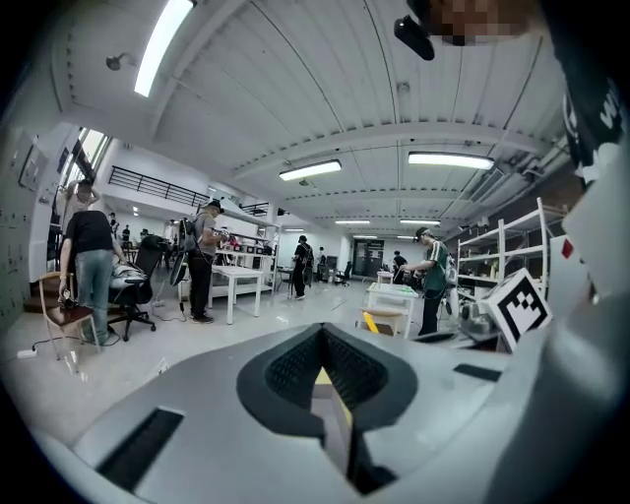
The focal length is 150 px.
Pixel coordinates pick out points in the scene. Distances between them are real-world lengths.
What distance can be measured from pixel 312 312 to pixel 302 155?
2.908 meters

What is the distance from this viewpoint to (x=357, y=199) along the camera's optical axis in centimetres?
367.4

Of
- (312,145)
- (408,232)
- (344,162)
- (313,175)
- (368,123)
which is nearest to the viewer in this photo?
(368,123)

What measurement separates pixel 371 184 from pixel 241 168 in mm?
3010

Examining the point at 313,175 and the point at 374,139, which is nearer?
the point at 374,139

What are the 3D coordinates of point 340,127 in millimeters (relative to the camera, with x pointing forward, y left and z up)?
(1739, -327, 1760)

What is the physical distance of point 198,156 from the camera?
234.6 cm

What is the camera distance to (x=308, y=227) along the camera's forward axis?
17.614ft

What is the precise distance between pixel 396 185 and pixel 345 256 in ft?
9.208

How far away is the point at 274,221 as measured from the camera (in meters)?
4.342

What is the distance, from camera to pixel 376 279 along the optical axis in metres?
5.092

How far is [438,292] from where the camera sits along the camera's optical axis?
5.283 ft

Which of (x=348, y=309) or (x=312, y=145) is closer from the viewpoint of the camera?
(x=312, y=145)

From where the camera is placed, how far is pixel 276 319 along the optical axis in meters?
2.349

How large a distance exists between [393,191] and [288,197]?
3031mm

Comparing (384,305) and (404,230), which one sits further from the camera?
(404,230)

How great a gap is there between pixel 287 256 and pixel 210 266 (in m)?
3.697

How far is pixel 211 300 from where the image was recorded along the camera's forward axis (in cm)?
231.1

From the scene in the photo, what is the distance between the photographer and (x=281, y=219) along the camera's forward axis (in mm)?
5714

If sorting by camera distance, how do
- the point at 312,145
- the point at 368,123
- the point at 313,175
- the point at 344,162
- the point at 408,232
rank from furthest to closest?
the point at 408,232 → the point at 313,175 → the point at 344,162 → the point at 312,145 → the point at 368,123

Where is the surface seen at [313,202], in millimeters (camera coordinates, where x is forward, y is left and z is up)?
(4271, 103, 1453)

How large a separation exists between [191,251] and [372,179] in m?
3.546

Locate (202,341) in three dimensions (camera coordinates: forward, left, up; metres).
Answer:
(1.342, 1.357, -1.066)
